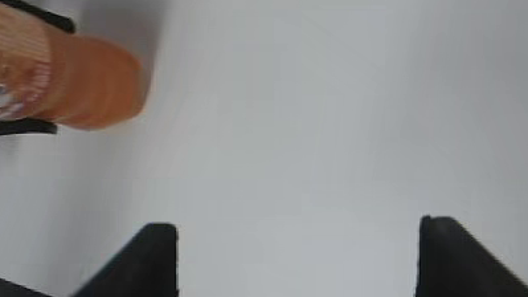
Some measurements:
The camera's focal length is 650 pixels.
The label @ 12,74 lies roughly 24 cm from the fingertips.
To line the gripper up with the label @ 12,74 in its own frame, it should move 13 cm left and 3 cm down.
